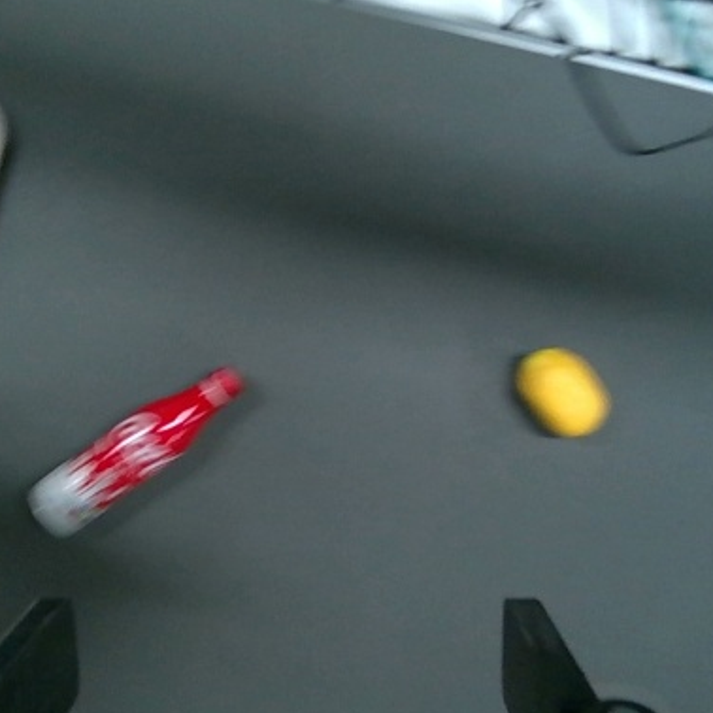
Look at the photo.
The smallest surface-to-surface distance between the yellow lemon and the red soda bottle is 23.3 cm.
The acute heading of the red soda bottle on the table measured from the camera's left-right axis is 36°.
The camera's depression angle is 86°.
